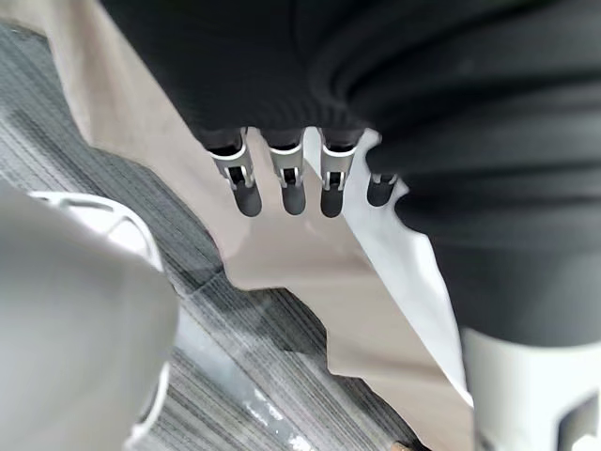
So is the spot at x=362, y=121 further from the camera than 40 millimeters, would you say?
Answer:
yes
How far off is the spot at x=456, y=292 from whoever took this picture? Use millimeters.
Answer:
73
closer to camera: the spot at x=253, y=72 or the spot at x=274, y=350?
Answer:
spot at x=253, y=72
Depth of the spot at x=238, y=303 from the viewer? Use millimeters.
Answer:
542
The spot at x=456, y=292 and the spot at x=274, y=350: distance? Use millimeters.
Answer:
562
